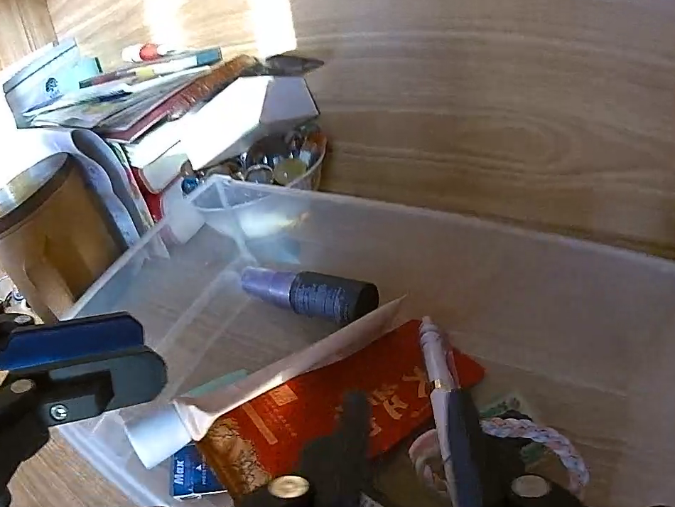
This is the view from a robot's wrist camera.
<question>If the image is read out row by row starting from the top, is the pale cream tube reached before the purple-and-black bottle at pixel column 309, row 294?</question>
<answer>no</answer>
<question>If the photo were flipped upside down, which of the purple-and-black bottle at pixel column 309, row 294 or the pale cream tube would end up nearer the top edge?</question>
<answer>the pale cream tube</answer>
